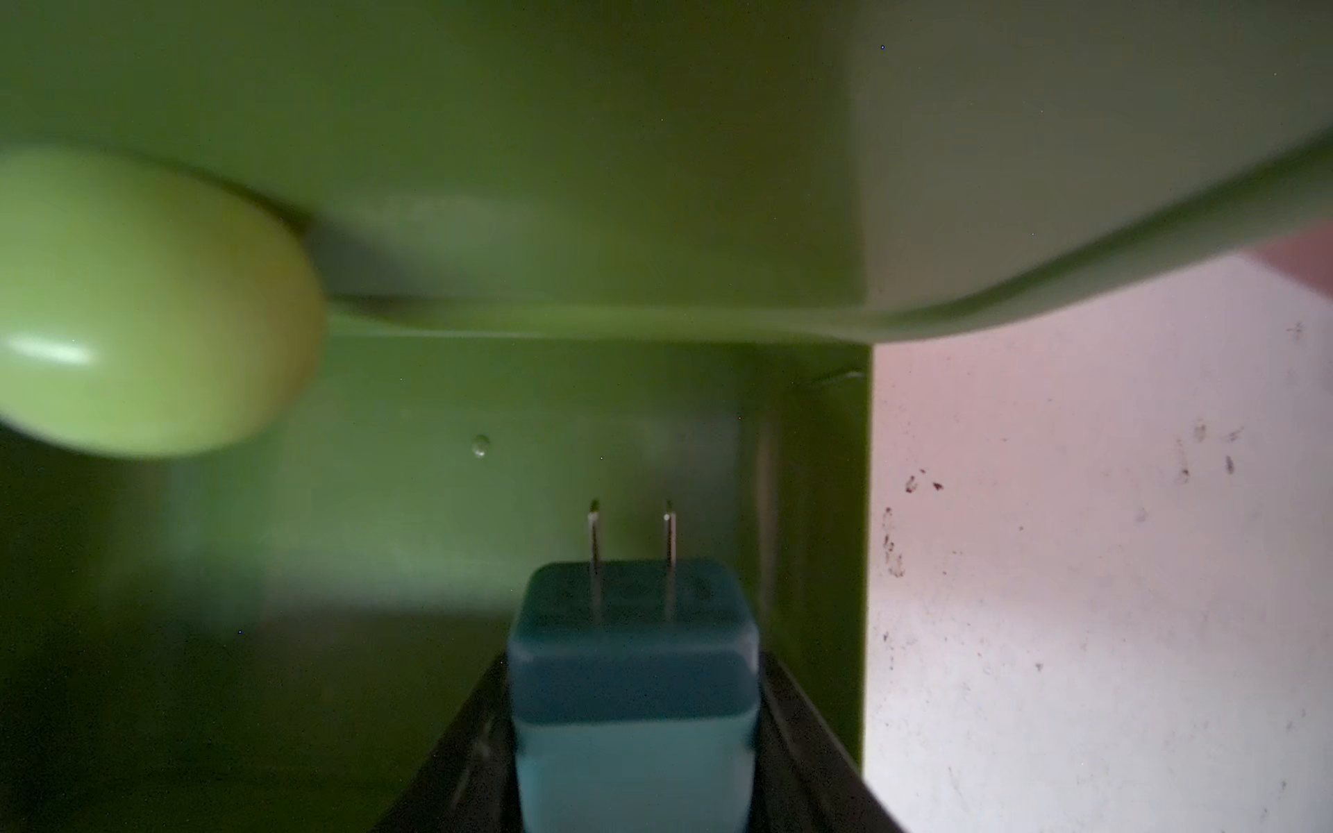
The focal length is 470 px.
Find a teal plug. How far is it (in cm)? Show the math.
Position in the image: (632, 620)
Opposite edges: (507, 672), (760, 672)
Size in pixels = 760 - 507 = 253 px
Real size ~ 4.0 cm
Distance = focal length * real size / size in pixels = 470 * 4.0 / 253 = 7.4 cm
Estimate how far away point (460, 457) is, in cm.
14.5
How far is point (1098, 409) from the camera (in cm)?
16.0
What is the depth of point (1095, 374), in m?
0.16
